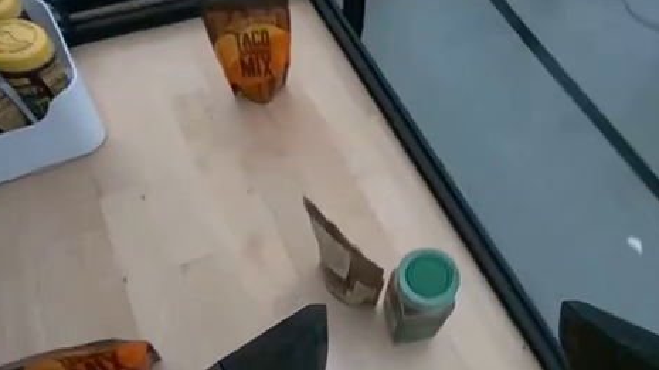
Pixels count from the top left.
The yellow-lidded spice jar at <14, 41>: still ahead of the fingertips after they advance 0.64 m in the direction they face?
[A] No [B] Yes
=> A
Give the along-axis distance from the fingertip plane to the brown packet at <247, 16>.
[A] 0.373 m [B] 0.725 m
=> A
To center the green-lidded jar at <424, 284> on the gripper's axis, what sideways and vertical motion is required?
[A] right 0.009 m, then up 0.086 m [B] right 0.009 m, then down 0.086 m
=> B
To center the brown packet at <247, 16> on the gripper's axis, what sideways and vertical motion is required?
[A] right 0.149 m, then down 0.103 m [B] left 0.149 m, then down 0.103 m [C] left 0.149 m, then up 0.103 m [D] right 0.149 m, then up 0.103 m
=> C
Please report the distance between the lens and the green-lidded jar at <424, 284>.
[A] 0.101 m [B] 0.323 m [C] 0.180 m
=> B
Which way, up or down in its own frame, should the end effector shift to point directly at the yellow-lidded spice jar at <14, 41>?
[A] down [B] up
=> B
